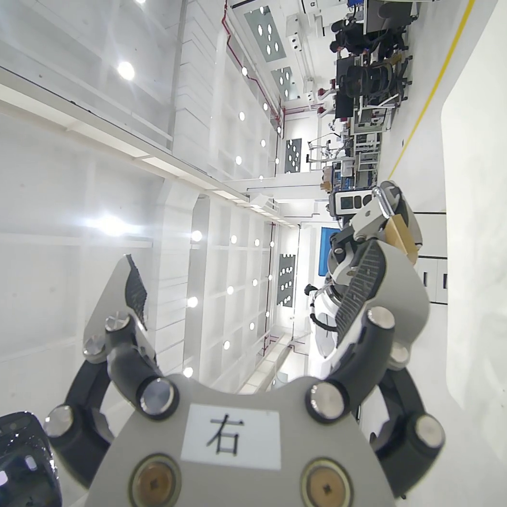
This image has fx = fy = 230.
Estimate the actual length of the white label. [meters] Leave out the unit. 0.022
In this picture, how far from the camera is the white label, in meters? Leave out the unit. 0.051
